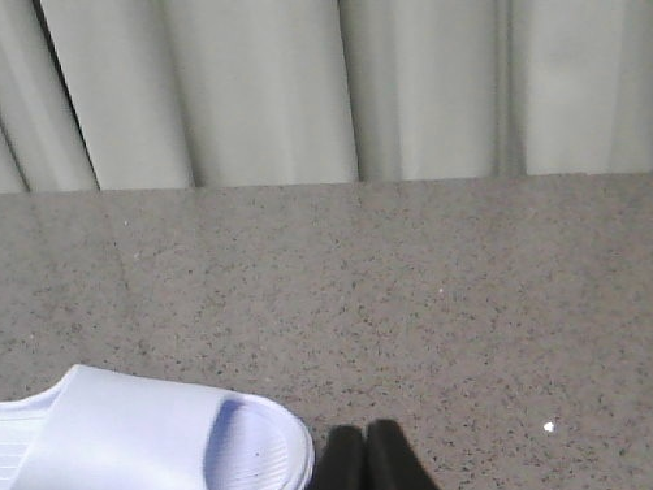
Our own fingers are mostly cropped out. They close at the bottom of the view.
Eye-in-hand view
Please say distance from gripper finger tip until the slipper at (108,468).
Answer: It measures 20.7 centimetres.
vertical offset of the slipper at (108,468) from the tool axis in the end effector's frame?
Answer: The gripper should go 9.9 centimetres down.
